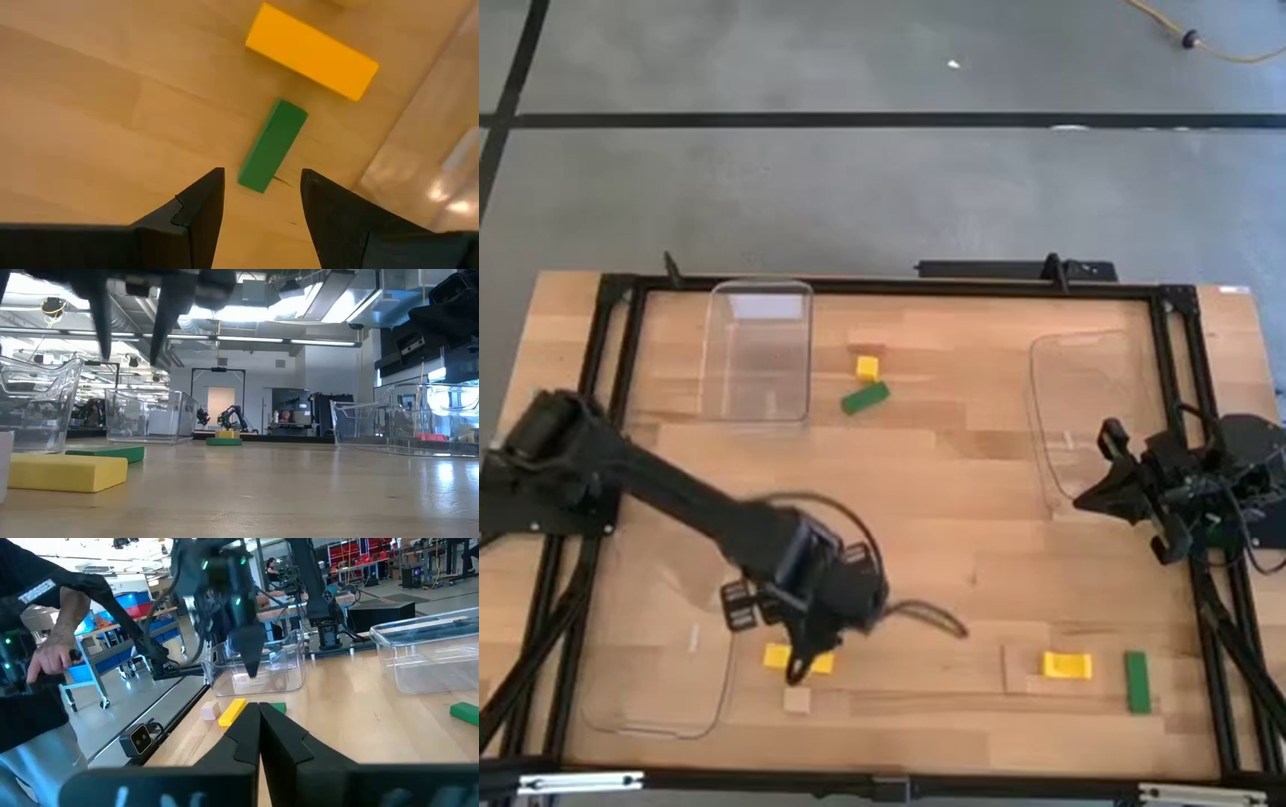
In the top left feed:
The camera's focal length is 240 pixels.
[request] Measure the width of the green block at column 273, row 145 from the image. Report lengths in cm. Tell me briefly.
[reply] 2.7cm
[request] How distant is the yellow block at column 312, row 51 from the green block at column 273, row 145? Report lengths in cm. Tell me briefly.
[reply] About 8.0cm apart.
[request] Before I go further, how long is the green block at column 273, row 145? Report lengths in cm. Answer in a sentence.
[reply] It measures roughly 8.1cm.
